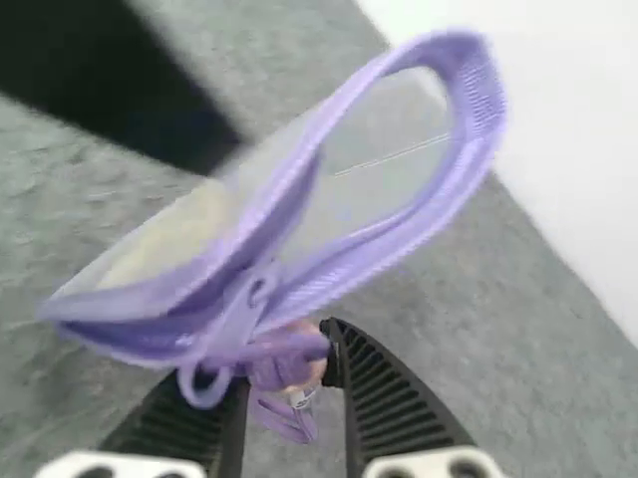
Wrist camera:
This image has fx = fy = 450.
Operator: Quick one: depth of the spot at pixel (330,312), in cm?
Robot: Approximately 31.4 centimeters.
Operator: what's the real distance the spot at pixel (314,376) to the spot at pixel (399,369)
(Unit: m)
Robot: Approximately 0.026 meters.
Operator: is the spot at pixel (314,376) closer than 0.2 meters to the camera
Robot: Yes.
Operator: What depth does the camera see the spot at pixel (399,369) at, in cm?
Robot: Approximately 10.2 centimeters.
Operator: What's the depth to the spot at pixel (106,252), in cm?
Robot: Approximately 26.3 centimeters.
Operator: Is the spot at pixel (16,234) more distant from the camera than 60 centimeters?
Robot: No.
